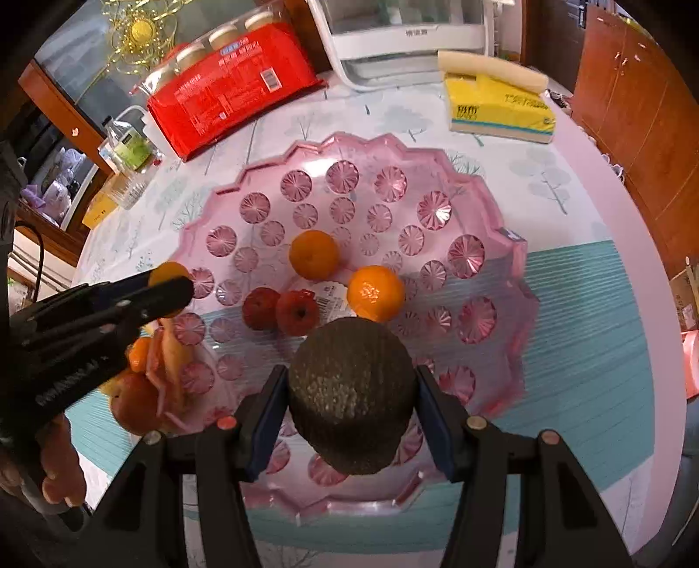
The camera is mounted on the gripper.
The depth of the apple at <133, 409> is 17.6cm.
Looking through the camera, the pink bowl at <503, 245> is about 13.7cm away.
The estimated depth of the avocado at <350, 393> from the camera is 8.7cm.
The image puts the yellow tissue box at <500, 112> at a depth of 20.9cm.
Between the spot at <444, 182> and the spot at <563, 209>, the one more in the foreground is the spot at <444, 182>.
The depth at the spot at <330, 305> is 21.4cm.
